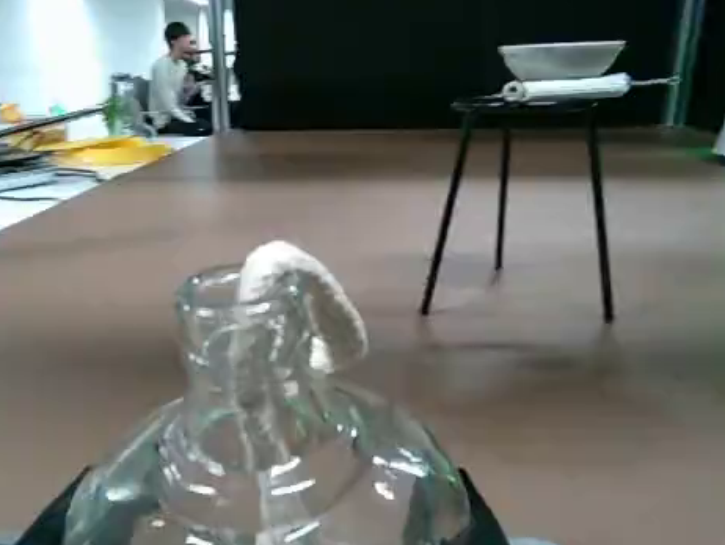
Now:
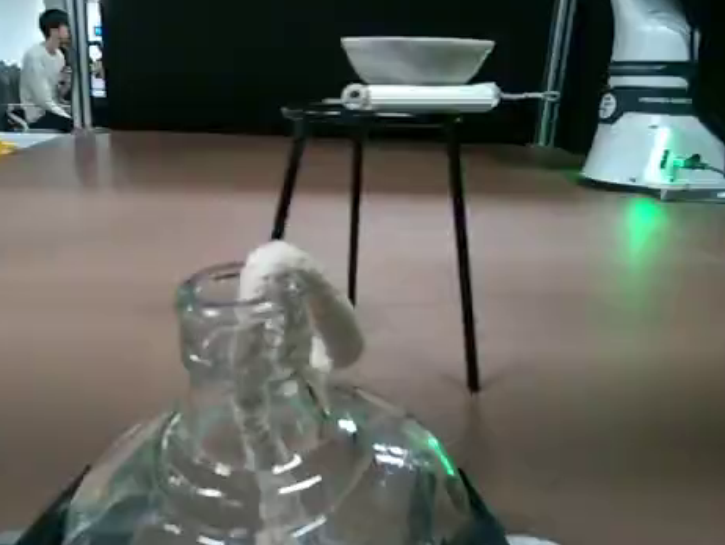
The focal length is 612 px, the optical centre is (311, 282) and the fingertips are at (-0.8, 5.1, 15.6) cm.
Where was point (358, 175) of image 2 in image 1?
[506, 160]
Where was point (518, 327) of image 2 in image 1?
[650, 296]
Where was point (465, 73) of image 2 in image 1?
[601, 66]
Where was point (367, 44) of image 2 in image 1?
[521, 50]
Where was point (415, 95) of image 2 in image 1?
[560, 87]
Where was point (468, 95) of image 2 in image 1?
[604, 84]
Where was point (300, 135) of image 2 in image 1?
[467, 127]
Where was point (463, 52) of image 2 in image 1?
[600, 51]
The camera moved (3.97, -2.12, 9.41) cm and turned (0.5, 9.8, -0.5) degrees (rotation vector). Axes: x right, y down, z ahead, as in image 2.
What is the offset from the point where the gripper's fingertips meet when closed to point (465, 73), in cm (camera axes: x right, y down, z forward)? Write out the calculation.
Same point in image 1: (601, 66)
Lens distortion: small, but the point shifts too little to triangulate reliably
Estimated depth ≈ 25.6 cm
Right of the camera = (x - centre x) × depth / focal length = (465 - 311) × 25.6 / 612 = 6.4 cm
Down from the camera = (y - centre y) × depth / focal length = (73 - 282) × 25.6 / 612 = -8.7 cm
From the fingertips = (right, down, depth) - fingertips = (6.4, -8.7, 25.6) - (-0.8, 5.1, 15.6) = (7.2, -13.8, 10.0) cm
Would the fingertips close on that exact spot? no
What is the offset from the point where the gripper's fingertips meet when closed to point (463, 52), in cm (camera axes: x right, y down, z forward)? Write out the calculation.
Same point in image 1: (600, 51)
Lens distortion: small, but the point shifts too little to triangulate reliably
Estimated depth ≈ 24.8 cm
Right of the camera = (x - centre x) × depth / focal length = (463 - 311) × 24.8 / 612 = 6.2 cm
Down from the camera = (y - centre y) × depth / focal length = (52 - 282) × 24.8 / 612 = -9.3 cm
From the fingertips = (right, down, depth) - fingertips = (6.2, -9.3, 24.8) - (-0.8, 5.1, 15.6) = (7.0, -14.4, 9.2) cm
Would the fingertips close on that exact spot? no
